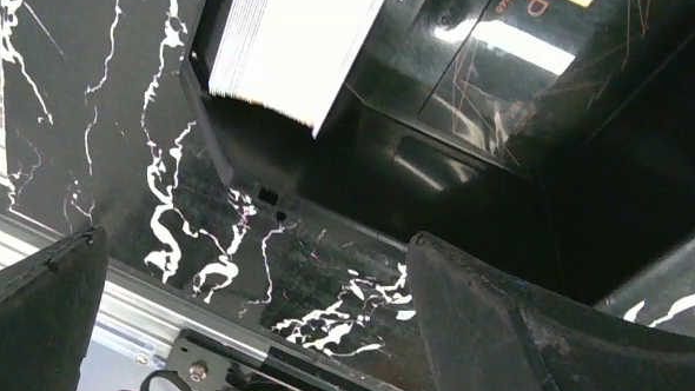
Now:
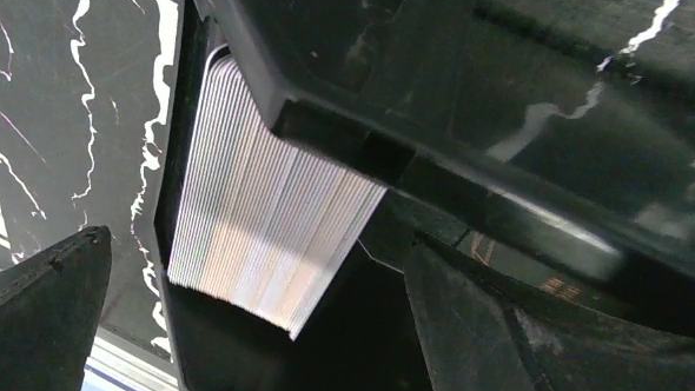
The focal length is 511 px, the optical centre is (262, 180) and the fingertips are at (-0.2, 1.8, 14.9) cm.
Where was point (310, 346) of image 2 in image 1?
[327, 156]
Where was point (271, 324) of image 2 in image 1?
[297, 123]
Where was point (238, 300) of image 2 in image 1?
[270, 100]
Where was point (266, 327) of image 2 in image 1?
[292, 129]
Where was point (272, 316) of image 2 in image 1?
[299, 114]
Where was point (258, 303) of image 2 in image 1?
[292, 94]
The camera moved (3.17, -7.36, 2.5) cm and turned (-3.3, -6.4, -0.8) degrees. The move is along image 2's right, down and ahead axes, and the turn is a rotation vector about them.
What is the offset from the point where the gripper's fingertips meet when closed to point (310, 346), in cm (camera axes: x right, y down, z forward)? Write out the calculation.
Same point in image 1: (327, 156)
Lens distortion: small
Corrected for the turn = (327, 156) rotated by (3.3, 6.4, 0.8) degrees = (387, 127)
Shift in y = 127 - 346 = -219 px
Pixels from centre = 127 - 180 = -53 px
Depth = (focal length · move down - pixels from centre · move ahead) / shift = (511 · (-7.36) - (-53) · 2.5) / (-219) = (-3760.96 - (-132.5)) / (-219) = -3628.46 / (-219) = 16.6 cm
Right of the camera = (x - centre x) · depth / focal length = (310 - 262) · 16.6 / 511 = 1.6 cm
Down from the camera = (y - centre y) · depth / focal length = (346 - 180) · 16.6 / 511 = 5.4 cm
From the fingertips = (right, down, depth) - fingertips = (1.6, 5.4, 16.6) - (-0.2, 1.8, 14.9) = (1.8, 3.6, 1.7) cm
Would the fingertips close on that exact spot? no
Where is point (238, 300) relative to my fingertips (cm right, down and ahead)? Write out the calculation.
Same point in image 1: (270, 100)
Lens distortion: small
Corrected for the turn = (270, 100) rotated by (3.3, 6.4, 0.8) degrees = (329, 69)
Shift in y = 69 - 300 = -231 px
Pixels from centre = 69 - 180 = -111 px
Depth = (focal length · move down - pixels from centre · move ahead) / shift = (511 · (-7.36) - (-111) · 2.5) / (-231) = (-3760.96 - (-277.5)) / (-231) = -3483.46 / (-231) = 15.1 cm
Right of the camera = (x - centre x) · depth / focal length = (238 - 262) · 15.1 / 511 = -0.7 cm
Down from the camera = (y - centre y) · depth / focal length = (300 - 180) · 15.1 / 511 = 3.5 cm
From the fingertips = (right, down, depth) - fingertips = (-0.7, 3.5, 15.1) - (-0.2, 1.8, 14.9) = (-0.5, 1.7, 0.2) cm
Would the fingertips close on that exact spot? maybe
